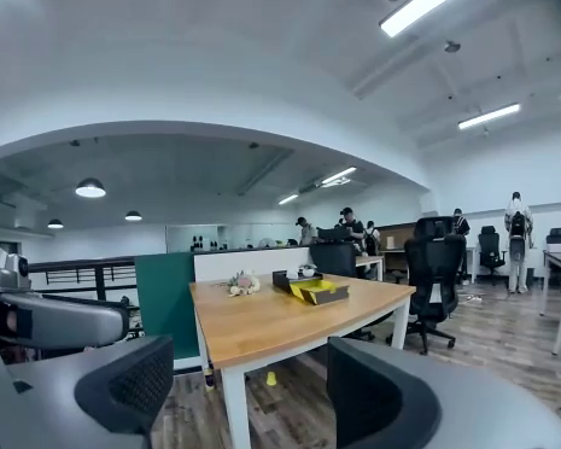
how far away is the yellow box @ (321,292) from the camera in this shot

around 0.705 m

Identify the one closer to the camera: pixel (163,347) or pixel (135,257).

pixel (163,347)

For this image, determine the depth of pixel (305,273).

around 0.968 m

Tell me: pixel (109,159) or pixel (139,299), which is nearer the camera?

pixel (139,299)

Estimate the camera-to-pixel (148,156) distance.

around 3.211 m

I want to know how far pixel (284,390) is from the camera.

around 0.954 m

